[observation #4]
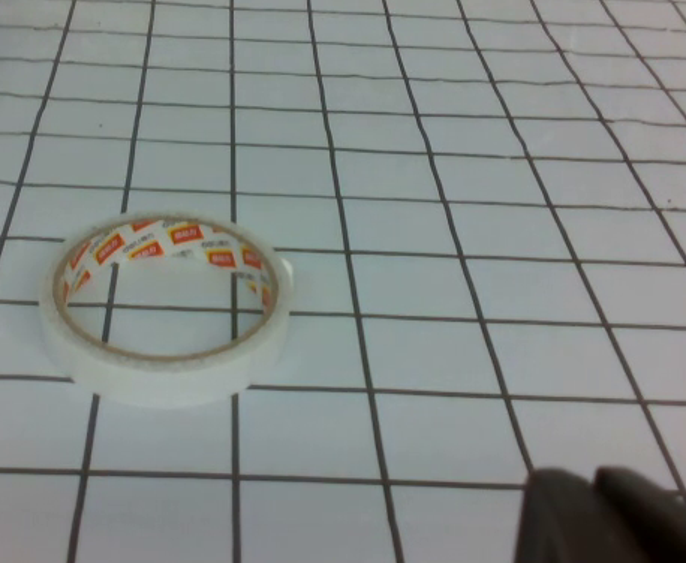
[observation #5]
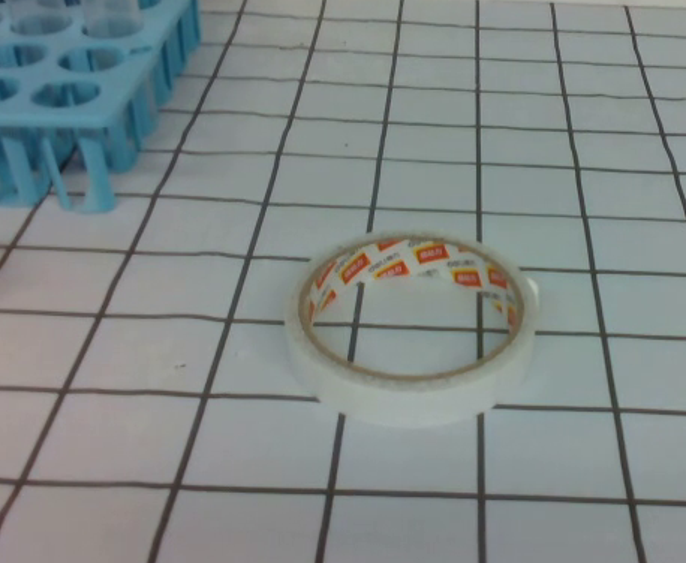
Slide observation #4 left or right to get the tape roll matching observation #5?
right

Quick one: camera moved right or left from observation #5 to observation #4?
right

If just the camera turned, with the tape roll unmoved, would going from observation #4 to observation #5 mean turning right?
no

